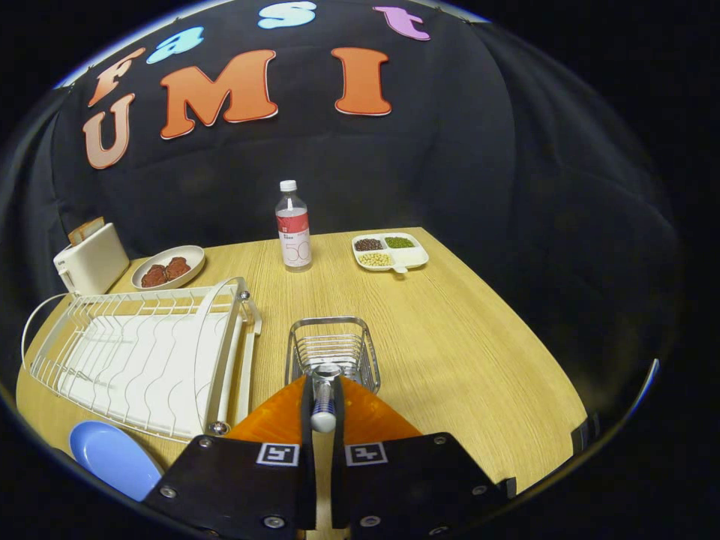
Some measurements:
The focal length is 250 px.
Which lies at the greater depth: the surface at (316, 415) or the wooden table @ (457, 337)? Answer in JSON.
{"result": "wooden table @ (457, 337)"}
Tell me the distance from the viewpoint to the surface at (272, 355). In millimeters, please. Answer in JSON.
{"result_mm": 273}
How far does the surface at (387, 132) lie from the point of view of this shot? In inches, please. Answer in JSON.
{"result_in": 22.3}
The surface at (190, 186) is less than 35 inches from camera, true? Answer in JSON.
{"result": true}
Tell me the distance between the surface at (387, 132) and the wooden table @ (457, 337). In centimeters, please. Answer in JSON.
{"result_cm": 59.1}
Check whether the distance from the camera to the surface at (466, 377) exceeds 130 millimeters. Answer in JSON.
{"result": true}
